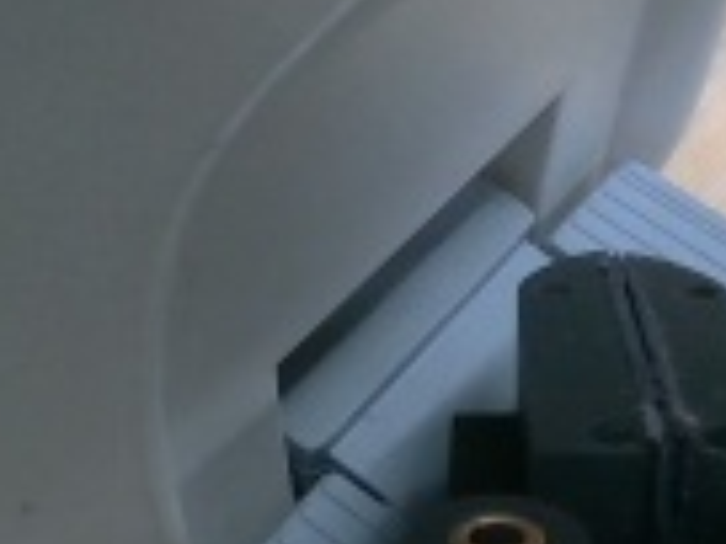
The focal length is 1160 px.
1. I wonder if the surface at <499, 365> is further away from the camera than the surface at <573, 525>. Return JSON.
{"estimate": true}
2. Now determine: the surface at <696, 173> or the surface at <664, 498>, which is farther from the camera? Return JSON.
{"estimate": "surface at <696, 173>"}
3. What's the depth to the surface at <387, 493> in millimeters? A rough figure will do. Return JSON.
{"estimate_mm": 90}
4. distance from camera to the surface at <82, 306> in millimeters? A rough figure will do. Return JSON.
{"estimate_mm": 69}
